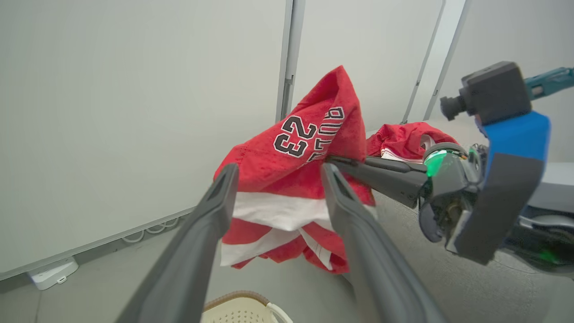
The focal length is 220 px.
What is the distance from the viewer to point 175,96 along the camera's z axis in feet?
1.836

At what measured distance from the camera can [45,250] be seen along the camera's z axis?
49.8 centimetres

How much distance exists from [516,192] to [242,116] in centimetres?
67.9

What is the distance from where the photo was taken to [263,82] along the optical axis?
71.0 cm

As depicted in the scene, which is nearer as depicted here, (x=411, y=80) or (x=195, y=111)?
(x=195, y=111)

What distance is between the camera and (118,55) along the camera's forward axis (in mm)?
453

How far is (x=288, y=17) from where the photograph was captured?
672mm

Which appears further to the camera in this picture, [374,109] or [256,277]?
[374,109]

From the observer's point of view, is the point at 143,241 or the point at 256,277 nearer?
the point at 256,277

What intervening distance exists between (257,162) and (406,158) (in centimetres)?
44.2

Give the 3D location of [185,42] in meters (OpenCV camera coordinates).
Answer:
(-0.244, -0.275, 0.526)

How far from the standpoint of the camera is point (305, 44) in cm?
75.6

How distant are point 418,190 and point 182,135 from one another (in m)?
0.605

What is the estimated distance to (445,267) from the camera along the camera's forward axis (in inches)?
14.10

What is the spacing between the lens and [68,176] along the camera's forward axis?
0.478 m

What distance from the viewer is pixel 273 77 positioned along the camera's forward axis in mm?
728

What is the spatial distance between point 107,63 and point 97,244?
48.0 cm

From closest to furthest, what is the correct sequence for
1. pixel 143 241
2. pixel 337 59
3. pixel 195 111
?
pixel 195 111, pixel 143 241, pixel 337 59

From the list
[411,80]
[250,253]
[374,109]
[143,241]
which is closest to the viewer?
[250,253]

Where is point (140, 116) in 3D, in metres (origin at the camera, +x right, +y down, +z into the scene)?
(-0.356, -0.094, 0.527)

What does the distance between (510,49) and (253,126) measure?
1.339 metres

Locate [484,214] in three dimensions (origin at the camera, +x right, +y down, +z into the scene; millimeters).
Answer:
(103, 31, 109)

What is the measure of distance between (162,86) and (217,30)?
20.2 centimetres
